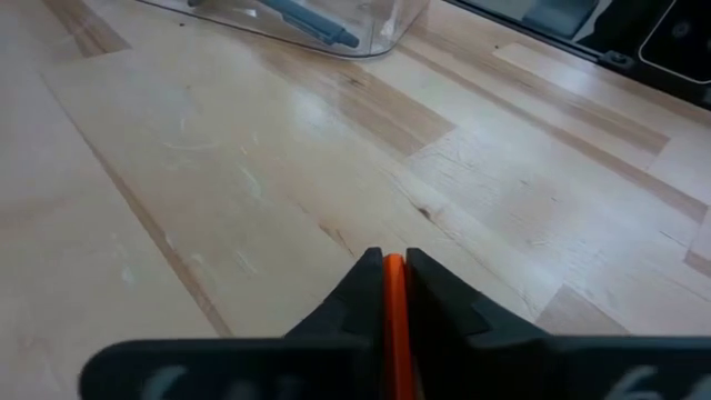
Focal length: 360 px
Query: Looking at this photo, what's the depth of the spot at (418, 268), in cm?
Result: About 9.0 cm
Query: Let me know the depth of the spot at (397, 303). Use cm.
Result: About 8.9 cm
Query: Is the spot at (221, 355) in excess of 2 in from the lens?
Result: No
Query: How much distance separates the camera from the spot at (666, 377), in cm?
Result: About 3.6 cm
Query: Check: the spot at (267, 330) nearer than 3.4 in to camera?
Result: No
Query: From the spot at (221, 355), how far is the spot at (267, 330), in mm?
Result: About 84 mm
